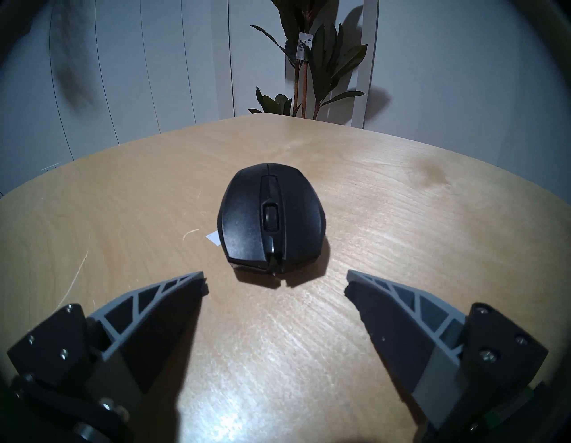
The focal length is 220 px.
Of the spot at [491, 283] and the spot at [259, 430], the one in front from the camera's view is the spot at [259, 430].
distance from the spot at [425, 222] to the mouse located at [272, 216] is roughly 12.5 cm
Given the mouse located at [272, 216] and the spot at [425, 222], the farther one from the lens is the spot at [425, 222].
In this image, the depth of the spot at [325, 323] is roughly 9.8 cm.
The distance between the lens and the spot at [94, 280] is 11.6 cm.
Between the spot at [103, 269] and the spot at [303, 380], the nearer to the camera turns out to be the spot at [303, 380].
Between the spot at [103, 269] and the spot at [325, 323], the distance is 13.8 cm.
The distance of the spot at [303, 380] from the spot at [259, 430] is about 2.4 cm.
